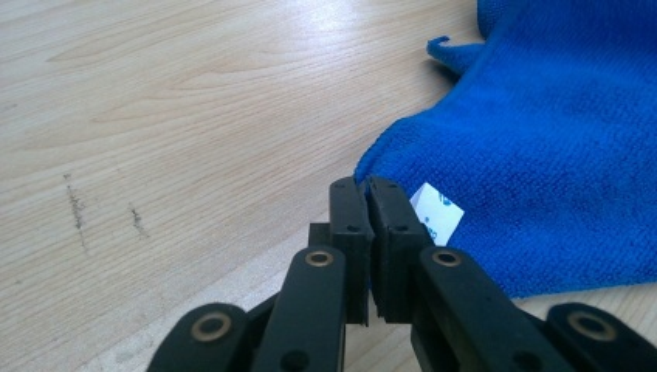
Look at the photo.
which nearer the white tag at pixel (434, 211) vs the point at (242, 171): the white tag at pixel (434, 211)
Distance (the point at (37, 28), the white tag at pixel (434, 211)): 24.2 cm
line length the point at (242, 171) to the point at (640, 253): 15.2 cm
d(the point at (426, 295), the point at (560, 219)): 8.6 cm
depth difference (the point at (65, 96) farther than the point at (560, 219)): 4.8 cm
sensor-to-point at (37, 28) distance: 19.4 cm
